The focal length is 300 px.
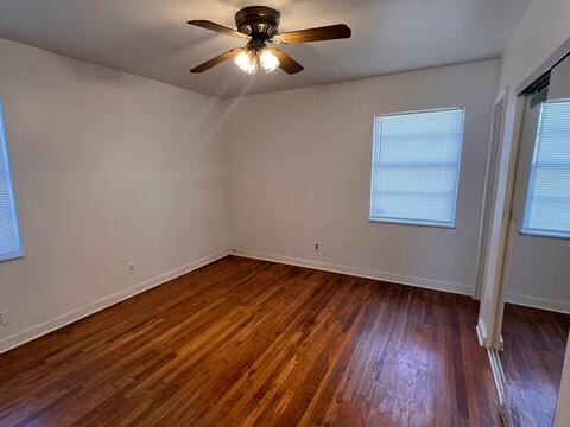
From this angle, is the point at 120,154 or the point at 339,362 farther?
the point at 120,154

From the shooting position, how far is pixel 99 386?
1.96 meters

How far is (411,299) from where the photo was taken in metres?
3.50

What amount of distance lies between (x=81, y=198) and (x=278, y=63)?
2277 mm

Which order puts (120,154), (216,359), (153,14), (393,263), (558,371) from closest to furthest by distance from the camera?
1. (558,371)
2. (153,14)
3. (216,359)
4. (120,154)
5. (393,263)

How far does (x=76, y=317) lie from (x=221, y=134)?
3163mm

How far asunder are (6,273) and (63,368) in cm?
93

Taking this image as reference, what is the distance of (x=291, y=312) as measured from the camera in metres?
3.11

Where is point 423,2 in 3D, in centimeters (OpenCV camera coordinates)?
(86, -134, 200)

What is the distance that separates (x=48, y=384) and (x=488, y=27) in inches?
164

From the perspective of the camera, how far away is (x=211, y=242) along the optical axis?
4.66 m

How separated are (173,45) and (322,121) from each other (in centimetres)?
216

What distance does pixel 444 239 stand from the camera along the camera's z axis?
3656mm

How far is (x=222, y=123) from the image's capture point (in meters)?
4.67

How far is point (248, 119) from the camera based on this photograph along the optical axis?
455 cm

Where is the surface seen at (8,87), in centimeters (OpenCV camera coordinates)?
(-222, -101, 218)

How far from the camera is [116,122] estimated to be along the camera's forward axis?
9.99ft

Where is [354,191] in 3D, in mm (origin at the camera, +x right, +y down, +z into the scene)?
(882, -288, 4020)

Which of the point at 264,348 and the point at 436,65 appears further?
the point at 436,65

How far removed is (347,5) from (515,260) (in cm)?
201

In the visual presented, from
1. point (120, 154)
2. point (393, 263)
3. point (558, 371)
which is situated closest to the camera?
point (558, 371)

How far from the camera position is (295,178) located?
4382 millimetres

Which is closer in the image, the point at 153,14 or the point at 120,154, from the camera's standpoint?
the point at 153,14
